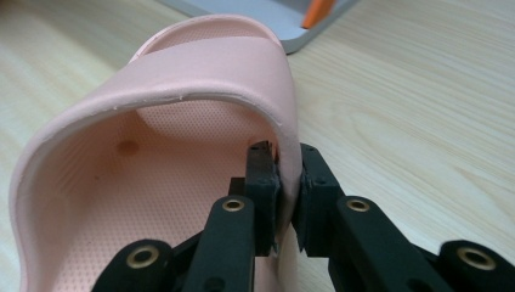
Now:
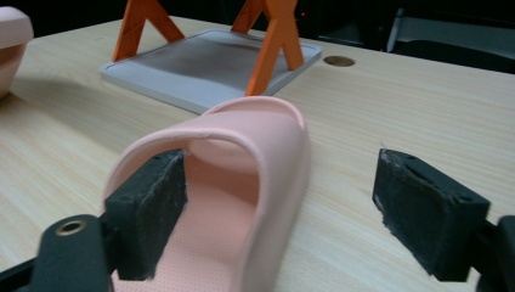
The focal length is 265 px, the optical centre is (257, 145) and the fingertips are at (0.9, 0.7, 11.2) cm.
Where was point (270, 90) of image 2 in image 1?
[333, 15]
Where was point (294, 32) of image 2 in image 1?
out of view
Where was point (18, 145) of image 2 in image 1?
[17, 63]
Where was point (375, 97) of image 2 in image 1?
[467, 37]
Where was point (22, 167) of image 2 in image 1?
[24, 93]
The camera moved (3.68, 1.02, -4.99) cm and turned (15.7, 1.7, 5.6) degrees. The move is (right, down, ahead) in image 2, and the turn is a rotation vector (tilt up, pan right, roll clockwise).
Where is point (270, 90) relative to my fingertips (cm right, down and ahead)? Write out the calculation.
Match in image 1: (333, 15)
Lens distortion: small
With the camera's turn undone = (333, 15) rotated by (-15.7, -1.7, -5.6) degrees = (310, 91)
Disparity in x = 310 - 270 = 40 px
Pixels from centre = 310 - 257 = 53 px
Depth = (focal length × move right - pixels from centre × move ahead) / disparity = (265 × 3.68 - 53 × (-4.99)) / 40 = (975.2 - (-264.47)) / 40 = 1239.67 / 40 = 31.0 cm
Right of the camera = (x - centre x) × depth / focal length = (270 - 257) × 31.0 / 265 = 1.5 cm
Down from the camera = (y - centre y) × depth / focal length = (90 - 145) × 31.0 / 265 = -6.4 cm
From the fingertips = (right, down, depth) - fingertips = (1.5, -6.4, 31.0) - (0.9, 0.7, 11.2) = (0.6, -7.1, 19.8) cm
Between the fingers? no
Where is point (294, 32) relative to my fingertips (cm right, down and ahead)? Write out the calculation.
Match in image 1: out of view, so can't triangulate
Depth by eye ≈ 31.6 cm
Right of the camera ≈ 4.5 cm
Down from the camera ≈ -13.6 cm
From the fingertips = (right, down, depth) - fingertips = (4.5, -13.6, 31.6) - (0.9, 0.7, 11.2) = (3.6, -14.3, 20.4) cm
Between the fingers? no
